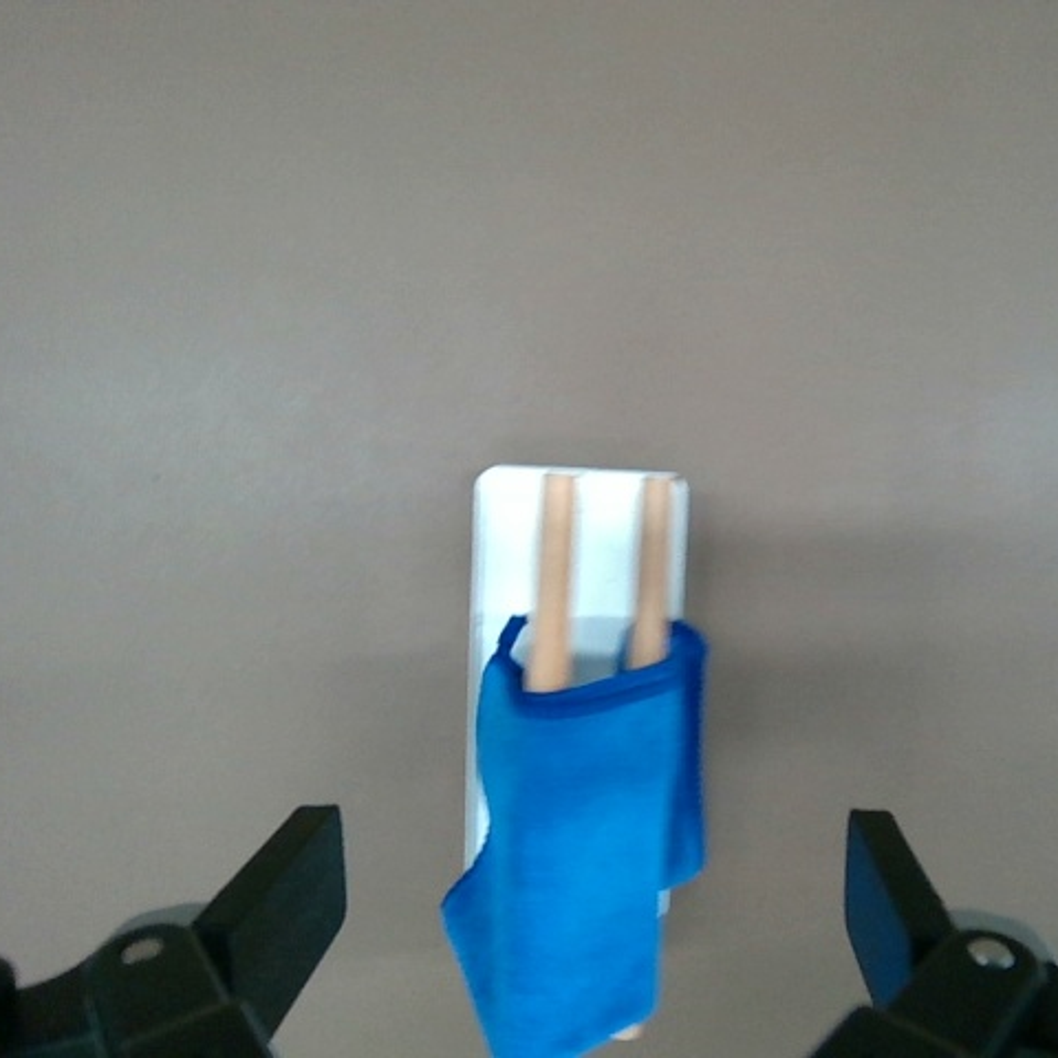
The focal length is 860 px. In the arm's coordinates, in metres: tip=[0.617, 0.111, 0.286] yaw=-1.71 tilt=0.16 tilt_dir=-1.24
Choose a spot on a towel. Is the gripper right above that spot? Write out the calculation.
Towel: pixel (589, 851)
Where the gripper would land: (563, 700)
Gap right in the picture ~ 0.009 m
Gap up in the picture ~ -0.061 m
Picture right, in the arm's axes = (cos(yaw), sin(yaw)) = (cos(-1.71), sin(-1.71)) = (-0.139, -0.990)
Picture up, in the arm's axes = (-sin(yaw), cos(yaw)) = (0.990, -0.139)
Move = gap right * picture right + gap up * picture up = 0.009 * (-0.139, -0.990) + (-0.061) * (0.990, -0.139) = (-0.062, 0.000) m
New position = tip + move = (0.617, 0.111) + (-0.062, 0.000) = (0.555, 0.111) m
Length of the move = sqrt((-0.062)**2 + 0.000**2) = 0.062 m
Lined up (within 0.02 m)? 0.062 >= 0.02, so no
